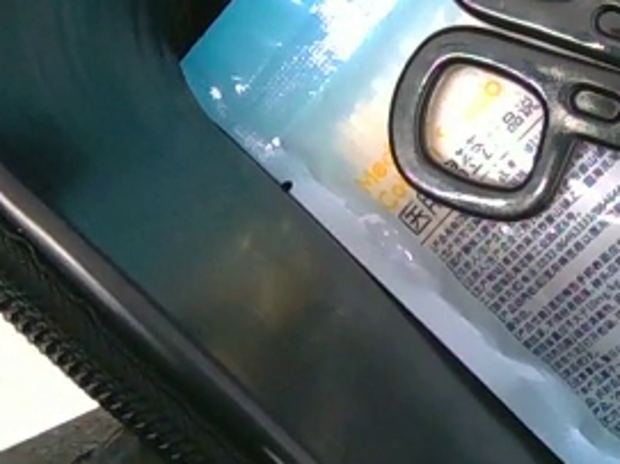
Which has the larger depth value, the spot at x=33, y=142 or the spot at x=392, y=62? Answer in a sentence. The spot at x=392, y=62 is further away.
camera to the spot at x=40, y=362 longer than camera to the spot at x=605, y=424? yes
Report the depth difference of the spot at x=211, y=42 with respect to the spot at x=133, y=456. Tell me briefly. By about 7.1 centimeters.
